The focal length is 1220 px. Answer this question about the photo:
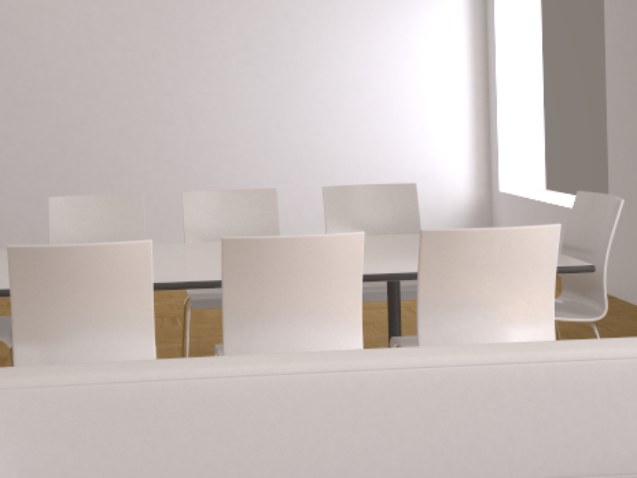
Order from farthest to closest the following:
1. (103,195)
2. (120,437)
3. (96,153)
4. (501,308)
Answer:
(96,153)
(103,195)
(501,308)
(120,437)

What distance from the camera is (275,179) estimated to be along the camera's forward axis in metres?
10.5

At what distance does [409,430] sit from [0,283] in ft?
8.01

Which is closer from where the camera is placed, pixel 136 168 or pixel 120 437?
pixel 120 437

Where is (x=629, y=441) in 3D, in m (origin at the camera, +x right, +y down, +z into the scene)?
(0.60, 0.39, 2.48)

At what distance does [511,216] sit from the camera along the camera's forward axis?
10300mm

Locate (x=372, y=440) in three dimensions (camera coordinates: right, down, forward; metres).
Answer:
(0.10, 0.38, 2.41)

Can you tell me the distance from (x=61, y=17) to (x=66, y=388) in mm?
8170

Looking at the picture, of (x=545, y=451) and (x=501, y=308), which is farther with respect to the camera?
(x=501, y=308)

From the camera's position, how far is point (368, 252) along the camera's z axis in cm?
515

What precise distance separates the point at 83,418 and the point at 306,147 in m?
8.25

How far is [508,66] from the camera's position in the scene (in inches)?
412

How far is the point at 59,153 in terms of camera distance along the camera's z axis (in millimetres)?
10155

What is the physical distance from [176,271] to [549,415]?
244 centimetres

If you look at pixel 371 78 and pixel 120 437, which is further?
pixel 371 78

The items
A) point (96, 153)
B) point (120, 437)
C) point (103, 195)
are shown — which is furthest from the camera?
point (96, 153)

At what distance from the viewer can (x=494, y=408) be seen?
8.04 ft

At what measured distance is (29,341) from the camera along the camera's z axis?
4002 mm

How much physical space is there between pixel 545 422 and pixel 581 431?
0.23ft

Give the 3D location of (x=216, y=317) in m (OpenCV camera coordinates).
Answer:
(-0.65, 0.50, 7.74)

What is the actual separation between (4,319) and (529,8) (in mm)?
6627

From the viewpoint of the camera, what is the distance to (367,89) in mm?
10523

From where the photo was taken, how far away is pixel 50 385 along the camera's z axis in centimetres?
233
